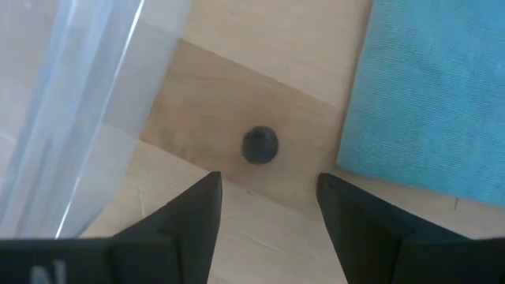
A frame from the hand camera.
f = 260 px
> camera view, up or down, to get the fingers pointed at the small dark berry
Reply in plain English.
To point straight at the small dark berry, the robot's hand shifts in its camera picture up.
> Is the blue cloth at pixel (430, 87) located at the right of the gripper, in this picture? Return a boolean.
True
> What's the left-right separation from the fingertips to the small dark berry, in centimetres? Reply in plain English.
The lateral move that lines the hand up with the small dark berry is 0.7 cm to the left.
